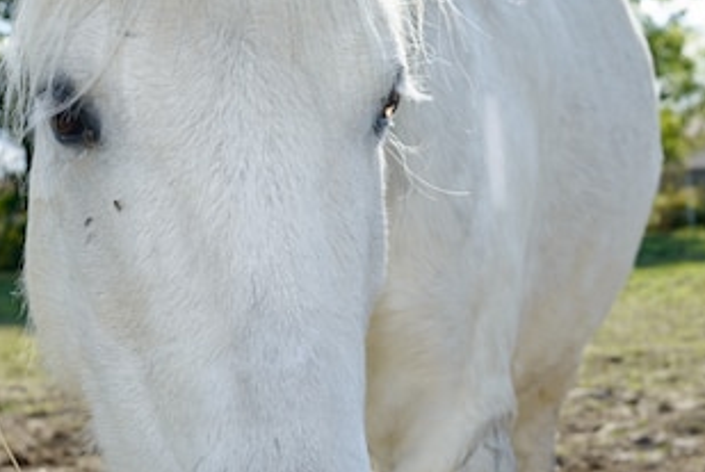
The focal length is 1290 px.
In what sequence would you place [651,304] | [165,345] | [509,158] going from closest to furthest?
[165,345]
[509,158]
[651,304]

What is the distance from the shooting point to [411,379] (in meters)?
2.44

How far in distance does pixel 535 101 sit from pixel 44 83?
1442 millimetres

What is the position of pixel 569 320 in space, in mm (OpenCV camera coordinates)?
(599, 234, 3561)

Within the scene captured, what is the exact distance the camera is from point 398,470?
2.53 m

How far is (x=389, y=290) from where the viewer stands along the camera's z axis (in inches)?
92.6

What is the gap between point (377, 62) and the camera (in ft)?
6.09

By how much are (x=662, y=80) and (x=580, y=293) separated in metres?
30.9

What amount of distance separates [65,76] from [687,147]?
124 ft

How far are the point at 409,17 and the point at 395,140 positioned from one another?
21 cm

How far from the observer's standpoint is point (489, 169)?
2565mm

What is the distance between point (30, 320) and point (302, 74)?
96 centimetres

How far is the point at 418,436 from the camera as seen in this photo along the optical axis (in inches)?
98.4

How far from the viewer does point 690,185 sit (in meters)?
31.6

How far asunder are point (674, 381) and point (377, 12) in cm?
639

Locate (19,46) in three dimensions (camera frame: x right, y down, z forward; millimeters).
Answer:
(-512, -291, 1983)

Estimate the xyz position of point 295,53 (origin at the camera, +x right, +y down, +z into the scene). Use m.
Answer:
(-0.08, -0.25, 1.77)

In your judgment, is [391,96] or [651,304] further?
[651,304]

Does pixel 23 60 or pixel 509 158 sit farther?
pixel 509 158

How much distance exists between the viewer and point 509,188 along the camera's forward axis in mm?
2697

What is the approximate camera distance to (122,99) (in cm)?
177

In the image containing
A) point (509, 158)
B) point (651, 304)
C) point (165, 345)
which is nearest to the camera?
point (165, 345)
